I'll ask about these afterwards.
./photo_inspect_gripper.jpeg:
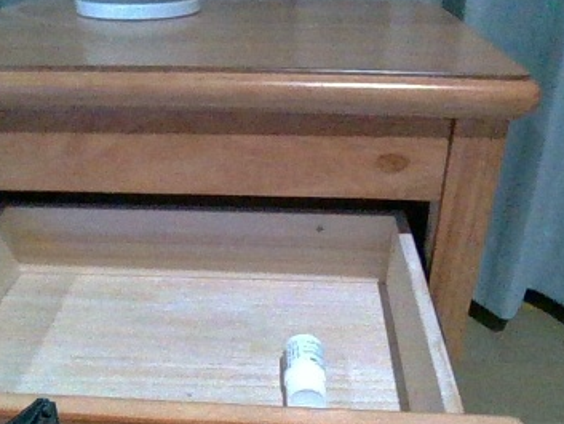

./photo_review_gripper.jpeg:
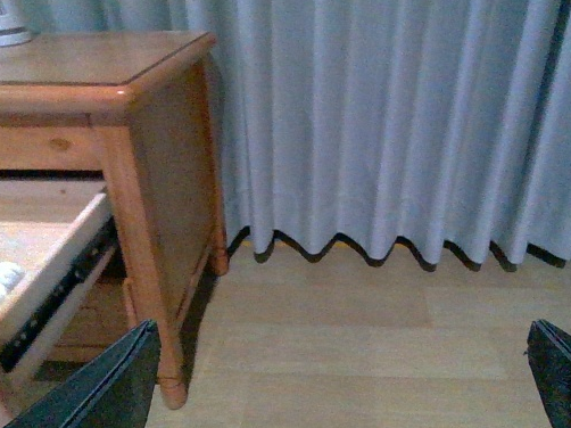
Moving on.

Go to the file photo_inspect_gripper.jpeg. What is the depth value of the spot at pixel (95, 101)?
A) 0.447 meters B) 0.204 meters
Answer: A
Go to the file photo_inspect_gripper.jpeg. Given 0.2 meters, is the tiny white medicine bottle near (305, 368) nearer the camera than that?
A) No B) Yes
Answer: A
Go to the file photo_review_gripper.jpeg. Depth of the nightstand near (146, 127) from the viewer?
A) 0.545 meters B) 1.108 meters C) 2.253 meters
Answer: A
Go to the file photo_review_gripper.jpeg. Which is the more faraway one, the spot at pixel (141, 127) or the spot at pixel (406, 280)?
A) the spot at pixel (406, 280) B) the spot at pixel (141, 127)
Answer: A
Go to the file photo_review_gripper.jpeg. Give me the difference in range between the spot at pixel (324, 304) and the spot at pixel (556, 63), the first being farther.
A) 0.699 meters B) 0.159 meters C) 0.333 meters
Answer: B
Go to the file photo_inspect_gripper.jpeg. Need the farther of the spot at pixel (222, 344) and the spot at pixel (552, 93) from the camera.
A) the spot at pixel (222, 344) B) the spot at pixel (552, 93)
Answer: B
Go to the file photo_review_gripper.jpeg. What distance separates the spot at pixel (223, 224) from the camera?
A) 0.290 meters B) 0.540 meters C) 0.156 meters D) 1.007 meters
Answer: D
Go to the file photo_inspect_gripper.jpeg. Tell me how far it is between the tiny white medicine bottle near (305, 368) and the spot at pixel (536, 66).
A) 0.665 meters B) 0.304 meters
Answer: A
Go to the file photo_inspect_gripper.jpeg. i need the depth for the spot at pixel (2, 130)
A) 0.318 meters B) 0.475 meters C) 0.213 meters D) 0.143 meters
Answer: B
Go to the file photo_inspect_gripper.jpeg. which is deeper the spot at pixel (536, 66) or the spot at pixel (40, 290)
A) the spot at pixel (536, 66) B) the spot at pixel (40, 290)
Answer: A
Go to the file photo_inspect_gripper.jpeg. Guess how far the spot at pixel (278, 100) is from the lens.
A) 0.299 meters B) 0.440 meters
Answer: B
